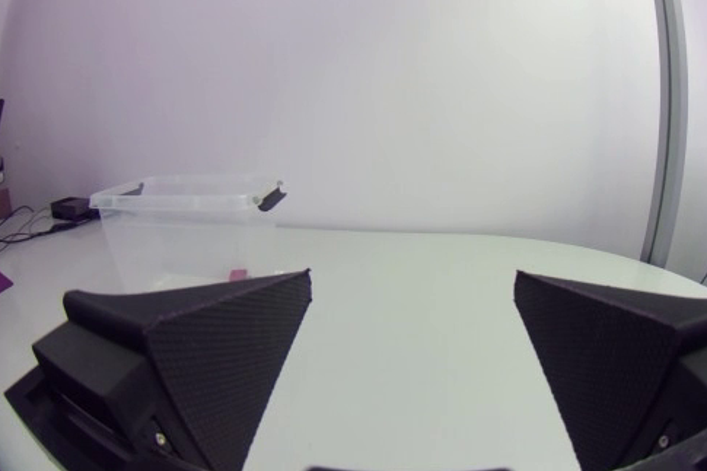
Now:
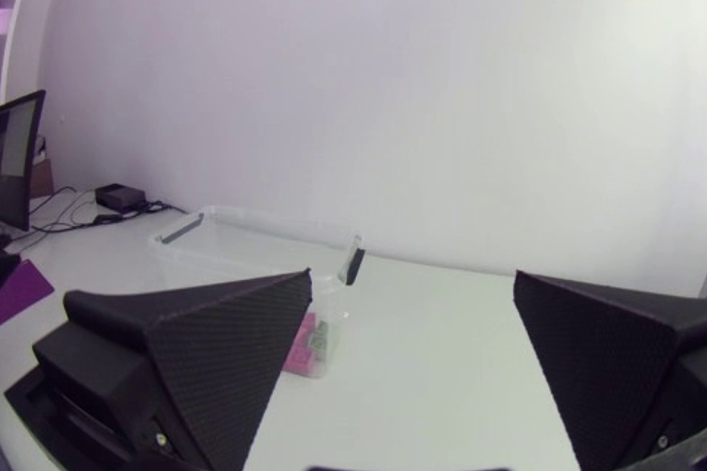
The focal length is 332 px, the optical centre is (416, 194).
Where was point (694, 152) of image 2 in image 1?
[623, 94]
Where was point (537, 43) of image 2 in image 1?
[450, 6]
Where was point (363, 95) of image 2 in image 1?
[291, 72]
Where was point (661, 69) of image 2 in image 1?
[577, 19]
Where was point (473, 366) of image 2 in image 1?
[408, 305]
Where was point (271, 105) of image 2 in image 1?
[210, 93]
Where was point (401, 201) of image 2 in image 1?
[334, 170]
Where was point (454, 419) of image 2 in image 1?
[387, 351]
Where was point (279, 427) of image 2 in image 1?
hidden
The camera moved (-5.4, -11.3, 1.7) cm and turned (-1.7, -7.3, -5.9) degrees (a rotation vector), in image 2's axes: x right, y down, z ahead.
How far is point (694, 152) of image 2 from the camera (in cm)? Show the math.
Match in image 1: (623, 94)
Lens distortion: too large to triangulate
Depth by eye ≈ 62.5 cm
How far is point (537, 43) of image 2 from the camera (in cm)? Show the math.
Match in image 1: (450, 6)
Lens distortion: too large to triangulate
Depth by eye ≈ 63.5 cm
